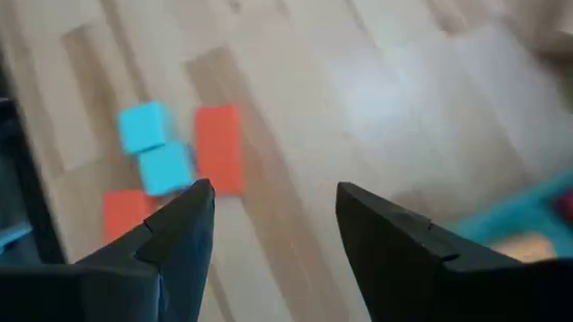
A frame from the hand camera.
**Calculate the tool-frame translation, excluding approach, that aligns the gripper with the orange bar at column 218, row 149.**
2.9 cm left and 3.3 cm down.

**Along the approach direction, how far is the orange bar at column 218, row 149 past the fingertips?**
11.6 cm.

